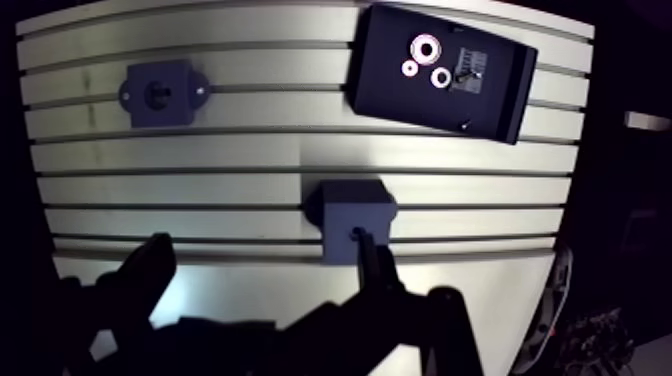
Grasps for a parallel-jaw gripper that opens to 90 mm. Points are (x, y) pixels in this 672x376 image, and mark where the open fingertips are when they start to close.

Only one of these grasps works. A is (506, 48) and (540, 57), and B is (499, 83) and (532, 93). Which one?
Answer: B

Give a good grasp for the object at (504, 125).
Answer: [[494, 105], [534, 80]]

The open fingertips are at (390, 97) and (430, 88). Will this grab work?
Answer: No

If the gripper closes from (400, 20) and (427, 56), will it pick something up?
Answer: No

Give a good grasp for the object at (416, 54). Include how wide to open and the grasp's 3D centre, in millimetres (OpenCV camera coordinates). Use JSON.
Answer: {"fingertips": [[423, 27], [423, 74]], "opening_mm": 55, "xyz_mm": [104, -168, 406]}

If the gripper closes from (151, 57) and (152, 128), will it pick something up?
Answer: Yes

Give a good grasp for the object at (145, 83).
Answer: [[169, 54], [172, 129]]

